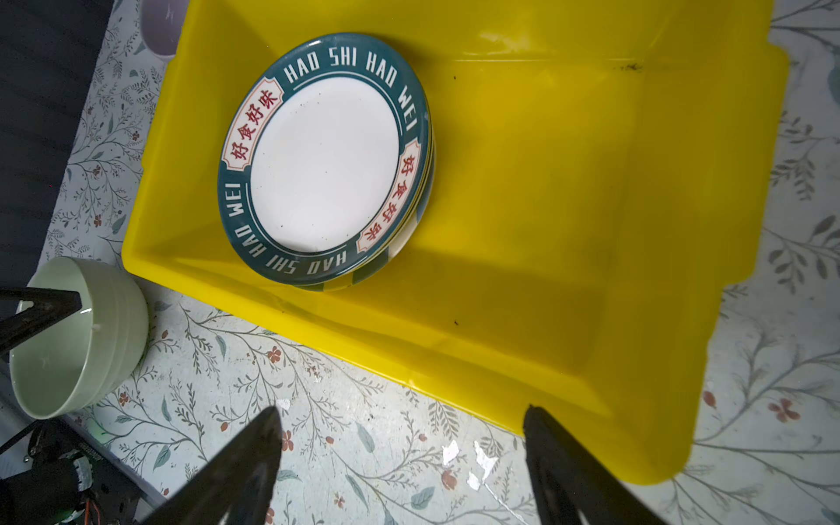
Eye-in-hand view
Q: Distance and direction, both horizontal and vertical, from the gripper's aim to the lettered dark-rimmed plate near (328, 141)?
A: left: 6.4 cm / up: 5.6 cm
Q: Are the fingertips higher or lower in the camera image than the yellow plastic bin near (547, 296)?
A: lower
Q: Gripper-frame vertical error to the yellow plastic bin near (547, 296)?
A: down: 3.1 cm
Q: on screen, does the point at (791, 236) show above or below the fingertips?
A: above
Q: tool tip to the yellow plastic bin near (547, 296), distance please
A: 15.6 cm
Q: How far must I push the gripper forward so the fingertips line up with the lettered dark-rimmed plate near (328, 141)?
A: 21.1 cm
